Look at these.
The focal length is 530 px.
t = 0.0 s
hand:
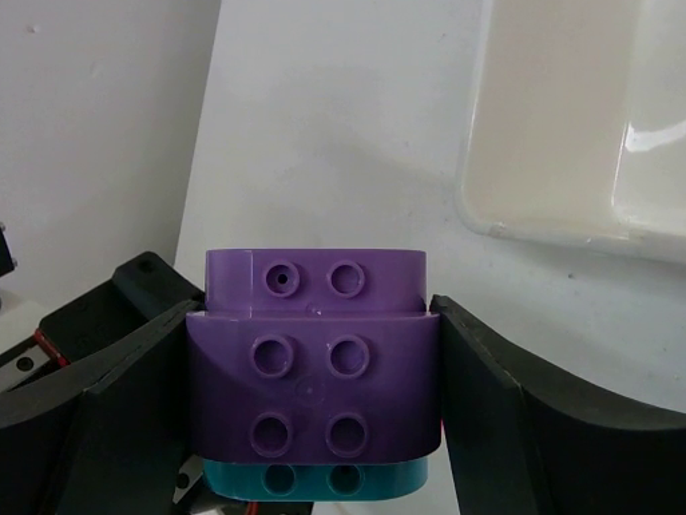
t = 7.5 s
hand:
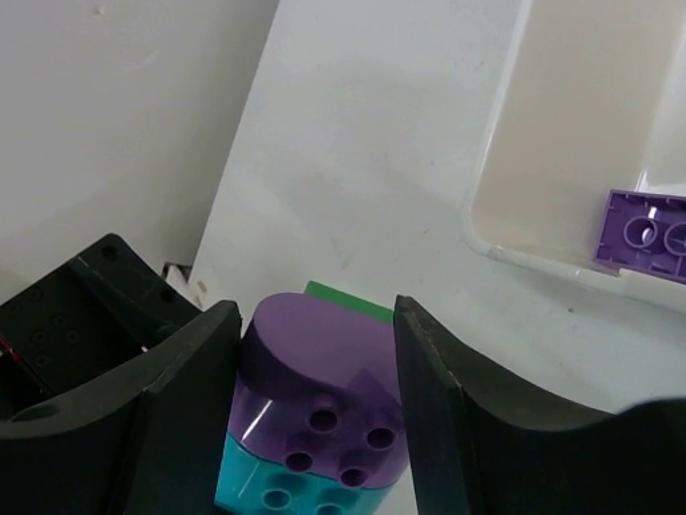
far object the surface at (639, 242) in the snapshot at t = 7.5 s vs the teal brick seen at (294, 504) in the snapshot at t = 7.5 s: The surface at (639, 242) in the snapshot at t = 7.5 s
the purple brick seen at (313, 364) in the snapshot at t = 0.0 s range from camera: 4.4 inches
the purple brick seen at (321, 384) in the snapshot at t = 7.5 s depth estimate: 5.2 inches
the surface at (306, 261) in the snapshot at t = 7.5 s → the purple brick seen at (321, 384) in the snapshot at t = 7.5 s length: 12.6 inches
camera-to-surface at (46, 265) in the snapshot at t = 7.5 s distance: 25.3 inches
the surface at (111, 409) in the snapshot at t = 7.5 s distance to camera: 2.9 inches
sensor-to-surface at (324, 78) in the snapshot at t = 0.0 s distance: 16.0 inches
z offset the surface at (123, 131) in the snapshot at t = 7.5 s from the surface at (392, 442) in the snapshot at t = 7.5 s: 18.9 inches
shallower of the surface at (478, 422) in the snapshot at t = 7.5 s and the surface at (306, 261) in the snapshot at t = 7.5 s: The surface at (478, 422) in the snapshot at t = 7.5 s
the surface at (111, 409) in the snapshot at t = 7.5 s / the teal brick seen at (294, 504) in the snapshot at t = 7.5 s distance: 3.6 inches
